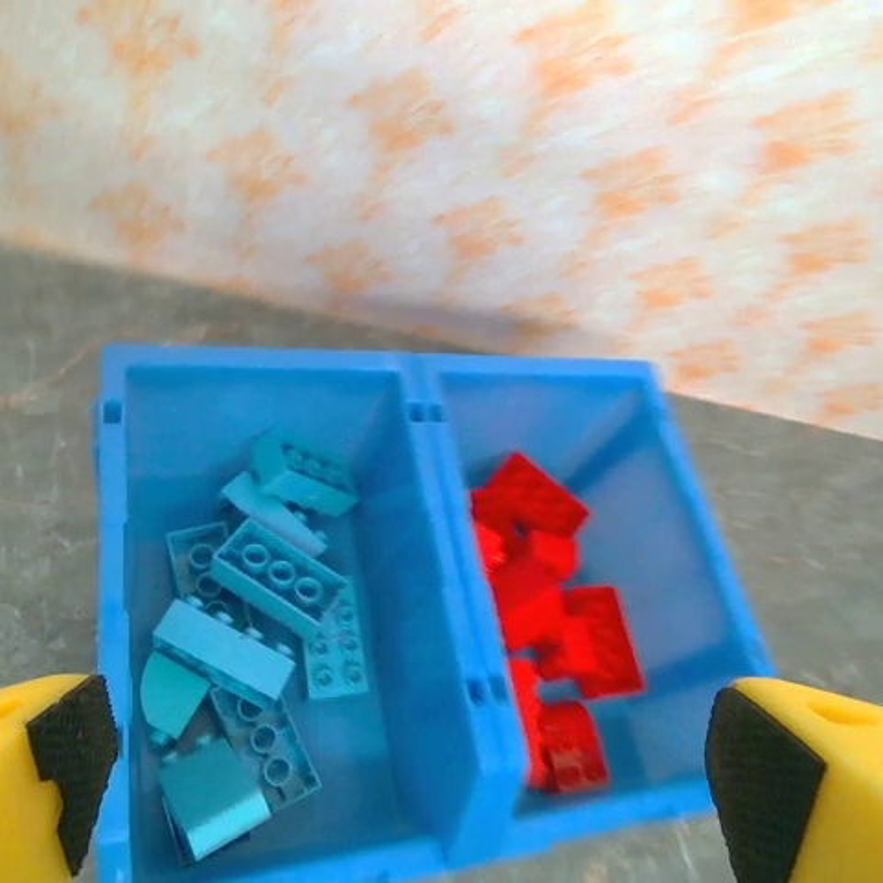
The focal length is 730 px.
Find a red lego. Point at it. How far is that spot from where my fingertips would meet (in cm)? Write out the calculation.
Where the fingertips would meet: pixel (412, 711), depth ≈ 9.4 cm
Red lego: pixel (519, 495), depth ≈ 46.4 cm
Ahead = object depth - fingertip depth = 46.4 - 9.4 = 37.0 cm
Right of the fingertips ≈ 7.3 cm
Down from the fingertips ≈ -0.1 cm
Total distance = sqrt(ahead^2 + right^2 + down^2) = sqrt(37.0^2 + 7.3^2 + (-0.1)^2) = 37.7 cm
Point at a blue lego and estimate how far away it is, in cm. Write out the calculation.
Location: (258, 565)
Edges: (225, 545), (326, 610)
Apparent span = sqrt((326 - 225)^2 + (610 - 545)^2) = 120 px
Real span ≈ 6.2 cm
Distance from the camera = focal length * real span / apparent span = 730 * 6.2 / 120 = 37.7 cm
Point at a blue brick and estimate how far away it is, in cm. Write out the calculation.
Location: (262, 734)
Edges: (244, 701), (298, 800)
Apparent span = sqrt((298 - 244)^2 + (800 - 701)^2) = 113 px
Real span ≈ 5.4 cm
Distance from the camera = focal length * real span / apparent span = 730 * 5.4 / 113 = 34.9 cm
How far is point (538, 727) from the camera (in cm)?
39.1
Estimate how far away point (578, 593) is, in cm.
43.4
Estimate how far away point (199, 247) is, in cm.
48.9
